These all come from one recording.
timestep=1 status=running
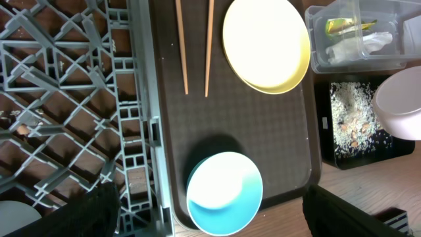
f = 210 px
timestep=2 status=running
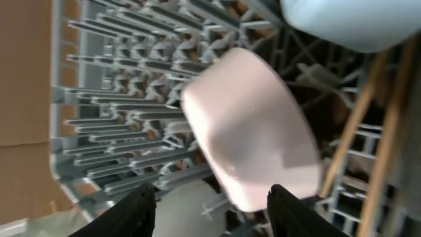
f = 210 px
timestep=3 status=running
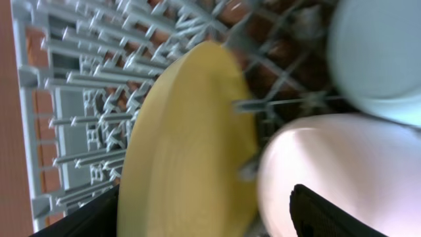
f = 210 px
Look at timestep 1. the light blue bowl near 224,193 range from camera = 35.0 centimetres.
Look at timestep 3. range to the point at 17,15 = 30.5 centimetres.
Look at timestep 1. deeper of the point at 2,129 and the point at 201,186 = The point at 201,186.
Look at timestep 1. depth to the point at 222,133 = 35.6 centimetres.
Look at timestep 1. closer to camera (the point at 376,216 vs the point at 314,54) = The point at 314,54.
